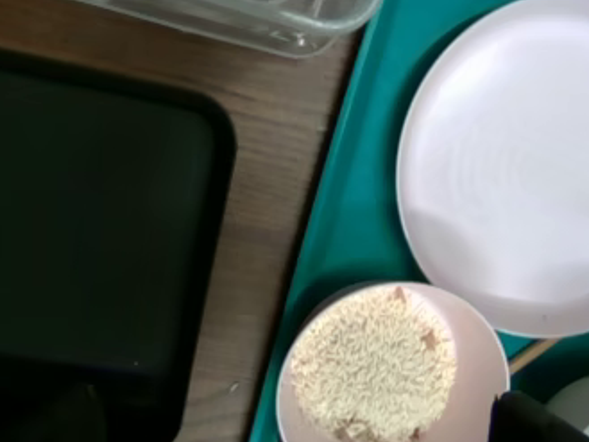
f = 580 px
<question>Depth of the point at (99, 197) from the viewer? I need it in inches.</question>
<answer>The depth of the point at (99, 197) is 11.9 in.</answer>
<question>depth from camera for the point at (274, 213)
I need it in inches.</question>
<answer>The image puts the point at (274, 213) at a depth of 12.5 in.</answer>
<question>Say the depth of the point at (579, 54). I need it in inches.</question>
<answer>The camera is separated from the point at (579, 54) by 12.5 in.</answer>
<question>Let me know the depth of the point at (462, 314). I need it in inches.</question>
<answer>The z-distance from the camera to the point at (462, 314) is 12.1 in.</answer>
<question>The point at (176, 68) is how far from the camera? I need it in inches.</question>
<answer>Judging by eye, the point at (176, 68) is 11.7 in from the camera.</answer>
